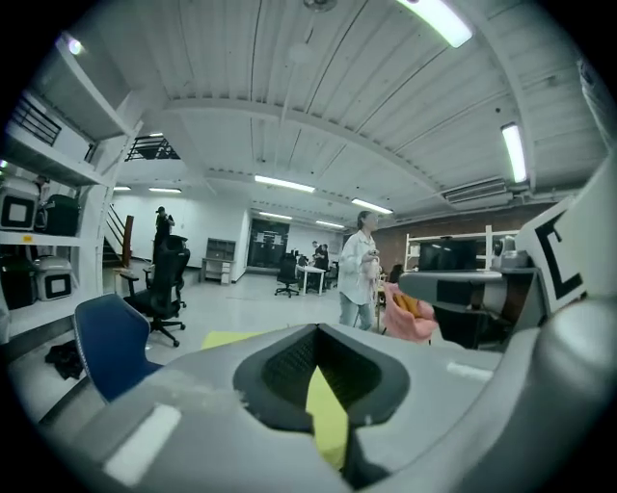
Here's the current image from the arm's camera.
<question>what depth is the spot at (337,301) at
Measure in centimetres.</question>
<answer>355.7</answer>
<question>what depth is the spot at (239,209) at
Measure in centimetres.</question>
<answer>397.4</answer>
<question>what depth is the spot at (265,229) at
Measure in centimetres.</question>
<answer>508.7</answer>
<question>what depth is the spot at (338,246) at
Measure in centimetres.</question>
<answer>543.8</answer>
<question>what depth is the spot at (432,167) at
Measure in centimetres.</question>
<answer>179.4</answer>
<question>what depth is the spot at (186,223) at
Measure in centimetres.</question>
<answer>341.6</answer>
